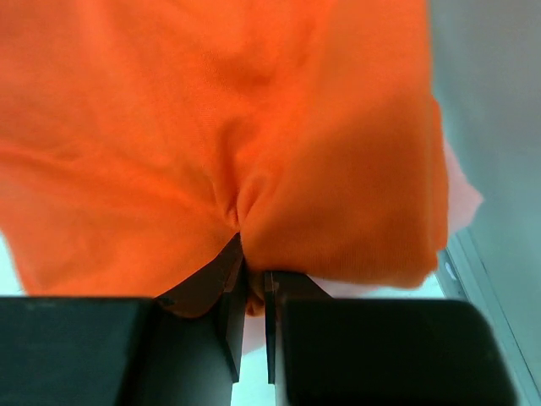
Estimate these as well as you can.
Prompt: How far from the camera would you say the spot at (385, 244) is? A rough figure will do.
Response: Approximately 13 centimetres

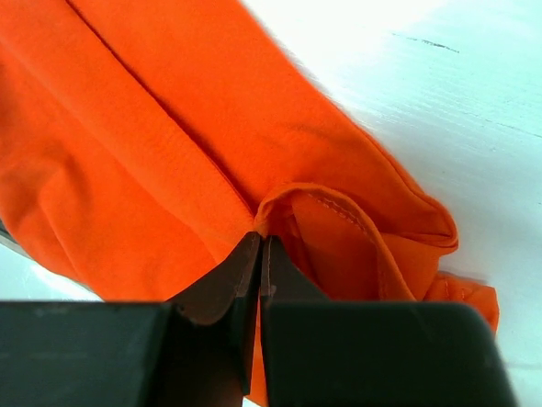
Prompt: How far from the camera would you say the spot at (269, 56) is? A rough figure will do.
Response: Approximately 14 centimetres

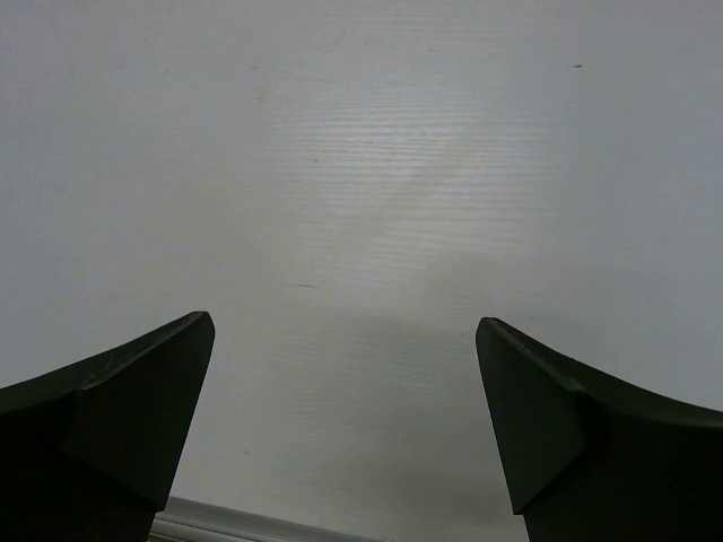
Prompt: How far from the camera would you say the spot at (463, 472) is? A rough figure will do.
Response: Approximately 26 centimetres

